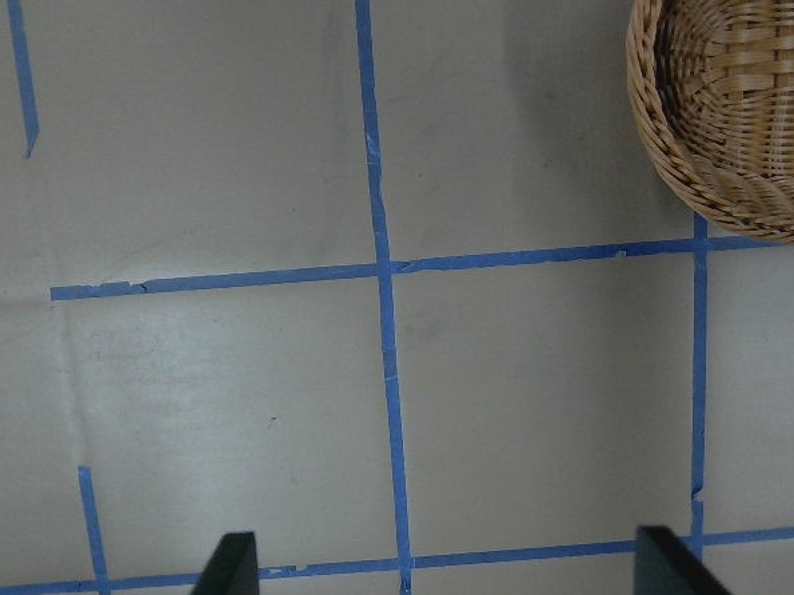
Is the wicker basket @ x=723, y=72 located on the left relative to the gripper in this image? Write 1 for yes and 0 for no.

0

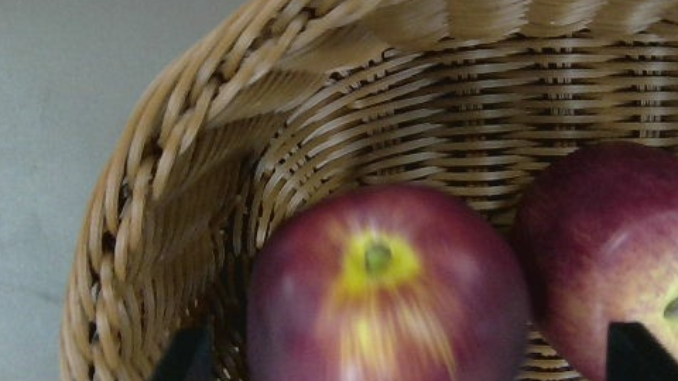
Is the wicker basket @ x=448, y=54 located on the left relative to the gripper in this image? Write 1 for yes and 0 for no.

0

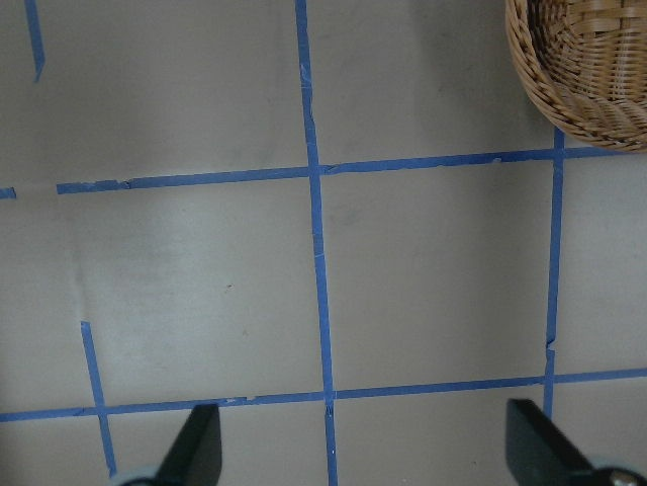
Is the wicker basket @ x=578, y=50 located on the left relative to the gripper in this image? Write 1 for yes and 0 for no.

0

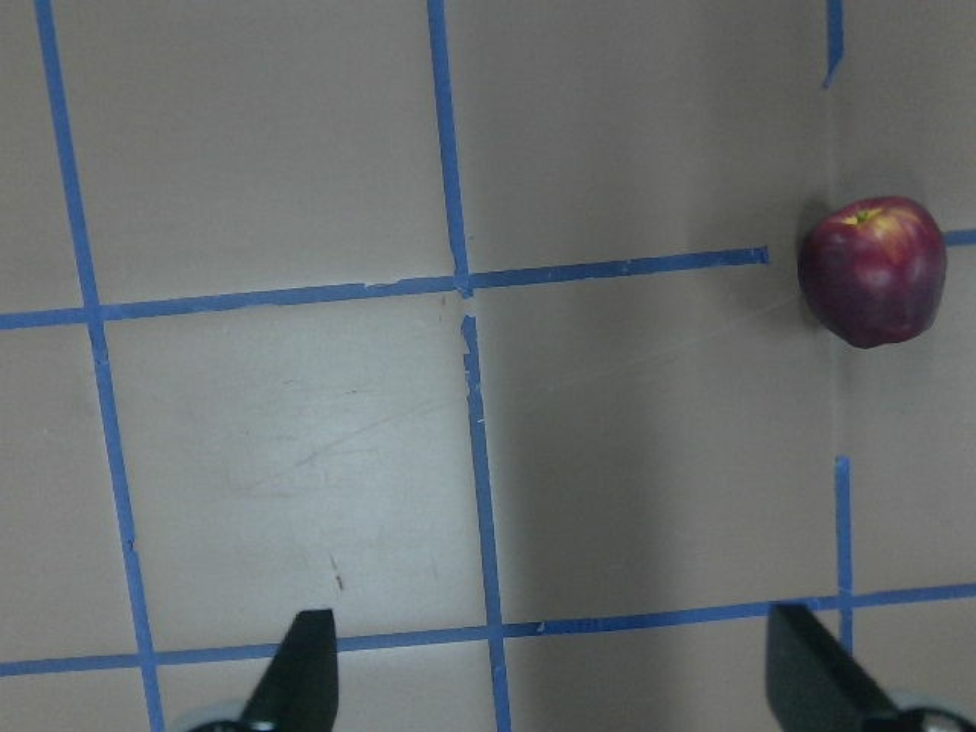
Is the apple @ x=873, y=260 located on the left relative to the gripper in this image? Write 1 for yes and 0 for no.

0

